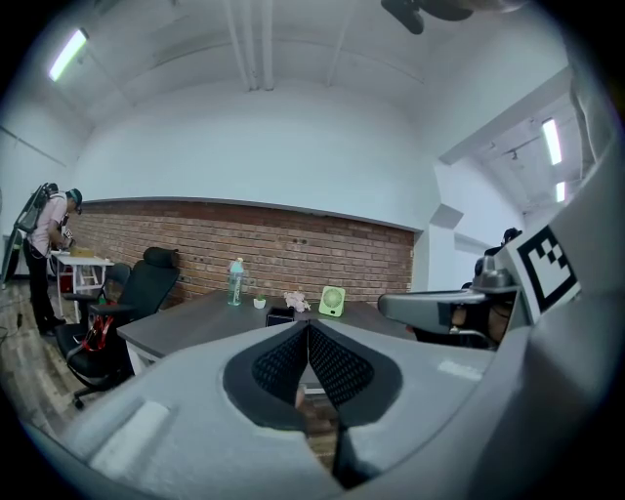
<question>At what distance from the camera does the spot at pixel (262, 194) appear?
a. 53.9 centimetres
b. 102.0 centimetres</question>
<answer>b.</answer>
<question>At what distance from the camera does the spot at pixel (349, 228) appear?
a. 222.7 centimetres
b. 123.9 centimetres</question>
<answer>b.</answer>
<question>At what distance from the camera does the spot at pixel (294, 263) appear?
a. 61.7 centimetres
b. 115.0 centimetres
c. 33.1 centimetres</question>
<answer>b.</answer>
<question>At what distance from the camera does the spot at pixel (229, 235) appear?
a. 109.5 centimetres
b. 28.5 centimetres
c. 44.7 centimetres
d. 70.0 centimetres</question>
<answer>a.</answer>
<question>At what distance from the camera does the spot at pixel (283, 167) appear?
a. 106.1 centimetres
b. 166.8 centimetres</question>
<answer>a.</answer>
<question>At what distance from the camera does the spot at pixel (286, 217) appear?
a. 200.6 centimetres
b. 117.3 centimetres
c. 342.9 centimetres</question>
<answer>b.</answer>
